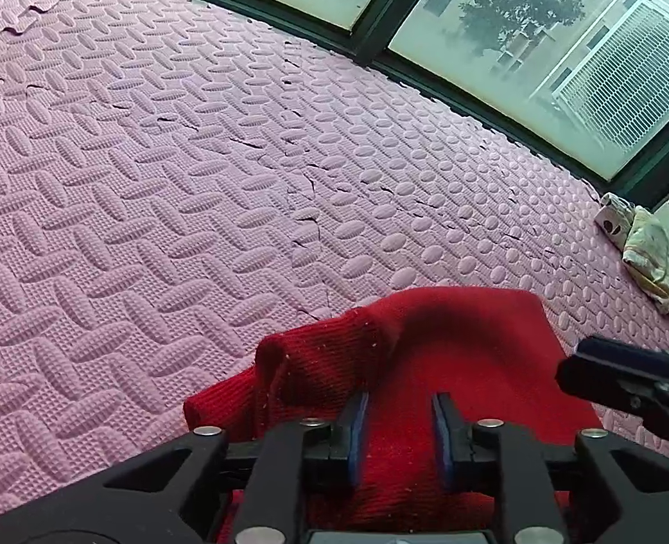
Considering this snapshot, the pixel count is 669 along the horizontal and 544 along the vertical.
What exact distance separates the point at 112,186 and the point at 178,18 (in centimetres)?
29.2

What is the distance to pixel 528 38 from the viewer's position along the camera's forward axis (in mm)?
654

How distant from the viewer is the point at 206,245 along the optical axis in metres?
0.28

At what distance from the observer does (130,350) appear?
0.21 meters

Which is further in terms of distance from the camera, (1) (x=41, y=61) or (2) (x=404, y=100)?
(2) (x=404, y=100)

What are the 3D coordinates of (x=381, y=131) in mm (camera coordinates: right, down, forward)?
(47, -151, 496)

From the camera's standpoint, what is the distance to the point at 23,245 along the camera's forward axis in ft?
0.71

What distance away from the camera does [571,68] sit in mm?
692

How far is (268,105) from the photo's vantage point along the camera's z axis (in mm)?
422

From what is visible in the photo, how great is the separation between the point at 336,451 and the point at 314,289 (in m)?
0.20

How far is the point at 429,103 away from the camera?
633 millimetres

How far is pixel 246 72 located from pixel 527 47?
1.581 feet

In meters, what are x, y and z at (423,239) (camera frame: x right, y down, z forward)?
(0.074, -0.028, 0.396)

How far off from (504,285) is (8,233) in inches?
15.27

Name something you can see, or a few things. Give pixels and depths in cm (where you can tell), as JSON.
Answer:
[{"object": "red knitted garment", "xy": [430, 349]}, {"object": "pink foam mat", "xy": [141, 195], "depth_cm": 28.1}]

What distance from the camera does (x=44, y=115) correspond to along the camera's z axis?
28.0 centimetres

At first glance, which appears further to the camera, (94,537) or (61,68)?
(61,68)

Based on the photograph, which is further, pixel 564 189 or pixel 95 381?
pixel 564 189
